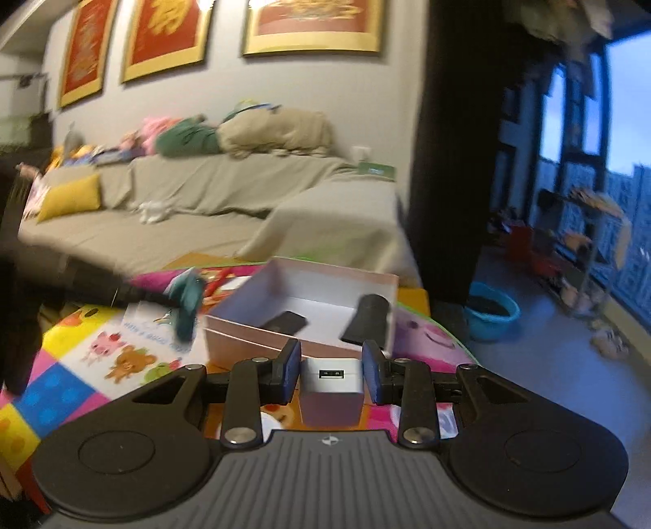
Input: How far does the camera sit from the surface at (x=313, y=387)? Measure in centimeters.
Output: 11.7 centimeters
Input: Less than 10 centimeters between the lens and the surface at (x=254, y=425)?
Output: yes
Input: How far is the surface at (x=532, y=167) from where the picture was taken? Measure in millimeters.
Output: 2877 millimeters
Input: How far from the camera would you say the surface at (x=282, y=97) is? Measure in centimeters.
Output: 124.6 centimeters
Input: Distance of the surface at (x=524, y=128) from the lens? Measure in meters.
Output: 2.751 meters
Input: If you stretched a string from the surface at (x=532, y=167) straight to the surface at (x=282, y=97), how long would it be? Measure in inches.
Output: 123.6 inches
